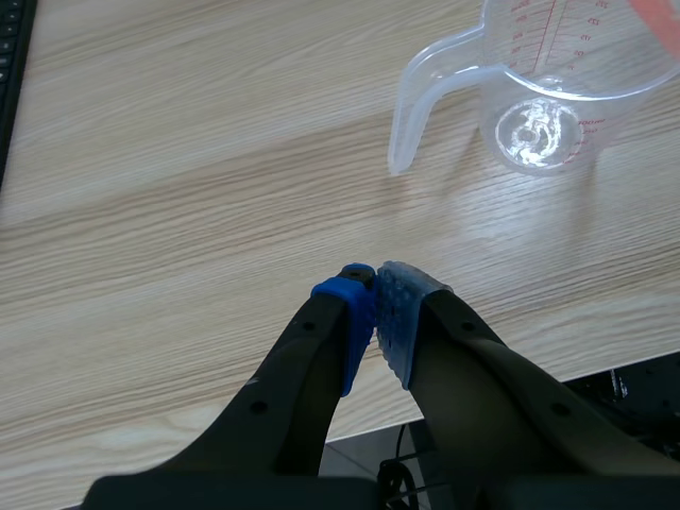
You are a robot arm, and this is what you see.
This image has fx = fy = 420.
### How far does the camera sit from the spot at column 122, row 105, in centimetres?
34.5 cm

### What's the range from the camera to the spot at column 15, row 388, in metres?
0.262 m

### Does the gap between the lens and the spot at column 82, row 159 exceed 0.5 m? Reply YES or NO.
NO

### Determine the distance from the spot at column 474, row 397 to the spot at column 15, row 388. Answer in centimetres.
30.2 cm

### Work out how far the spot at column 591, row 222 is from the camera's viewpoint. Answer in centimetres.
23.9 cm

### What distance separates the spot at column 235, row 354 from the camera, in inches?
9.7 in

